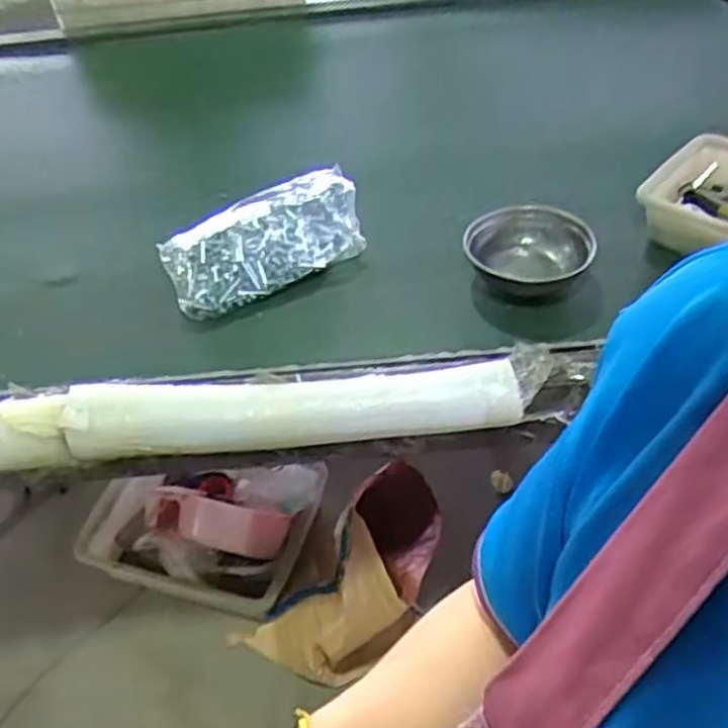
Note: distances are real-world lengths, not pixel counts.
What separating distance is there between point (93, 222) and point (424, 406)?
26.92 inches

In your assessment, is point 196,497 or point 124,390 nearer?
point 124,390

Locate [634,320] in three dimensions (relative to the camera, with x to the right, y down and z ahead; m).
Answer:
(0.105, -0.017, 0.291)

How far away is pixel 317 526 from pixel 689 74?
3.914 ft

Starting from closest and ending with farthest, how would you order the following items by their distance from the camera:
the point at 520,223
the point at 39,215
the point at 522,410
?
the point at 522,410 → the point at 520,223 → the point at 39,215

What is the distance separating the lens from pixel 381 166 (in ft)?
3.839

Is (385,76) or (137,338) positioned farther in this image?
(385,76)

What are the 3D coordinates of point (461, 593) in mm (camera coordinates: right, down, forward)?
(60, 140, 457)

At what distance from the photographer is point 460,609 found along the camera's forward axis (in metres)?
0.446

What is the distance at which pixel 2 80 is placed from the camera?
1609 millimetres

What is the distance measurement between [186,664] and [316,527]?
395 mm

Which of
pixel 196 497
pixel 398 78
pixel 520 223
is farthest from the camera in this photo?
pixel 196 497

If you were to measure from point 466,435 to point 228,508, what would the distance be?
3.152 feet

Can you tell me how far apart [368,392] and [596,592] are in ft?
1.919

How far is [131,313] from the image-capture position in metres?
1.041

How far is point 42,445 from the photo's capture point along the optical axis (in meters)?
0.823

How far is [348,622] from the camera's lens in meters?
1.337

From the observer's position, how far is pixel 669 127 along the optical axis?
4.646ft

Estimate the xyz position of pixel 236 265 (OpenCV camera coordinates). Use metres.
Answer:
(-0.164, -0.127, 0.962)

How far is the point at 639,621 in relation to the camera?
21.9 centimetres

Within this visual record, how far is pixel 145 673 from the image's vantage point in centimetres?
157.2

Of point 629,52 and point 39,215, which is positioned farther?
point 629,52

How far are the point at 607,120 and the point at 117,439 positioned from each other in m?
1.053
